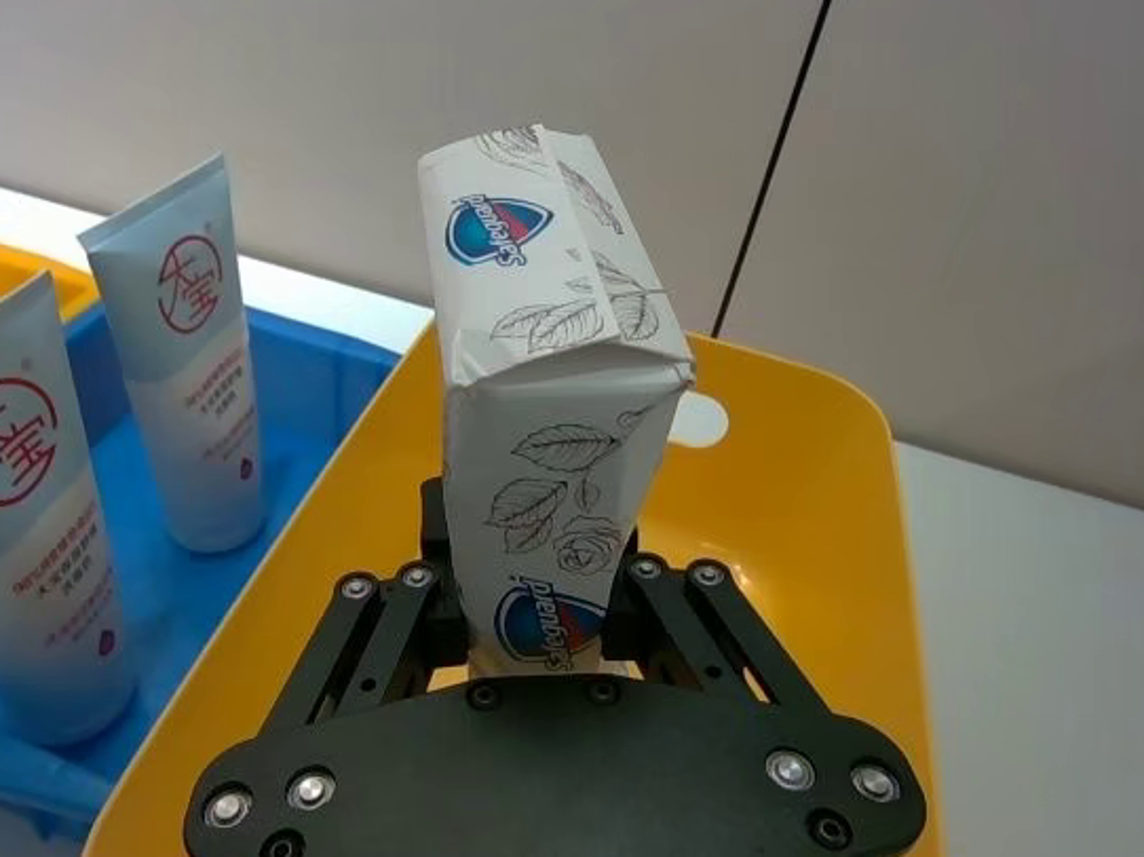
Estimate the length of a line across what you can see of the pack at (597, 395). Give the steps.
Real size ≈ 3.2 cm
Opposite edges: (447, 409), (684, 388)
Size in the image = √((684 − 447)² + (409 − 388)²) = 238 px
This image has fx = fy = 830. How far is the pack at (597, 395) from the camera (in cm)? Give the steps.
Distance from the camera = focal length × real size ÷ size in the image = 830 × 3.2 ÷ 238 = 11.2 cm
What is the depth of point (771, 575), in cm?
39.4
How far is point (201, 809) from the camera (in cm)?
10.7
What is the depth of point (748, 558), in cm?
40.9
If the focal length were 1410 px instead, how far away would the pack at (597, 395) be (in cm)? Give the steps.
Distance from the camera = focal length × real size ÷ size in the image = 1410 × 3.2 ÷ 238 = 19.0 cm
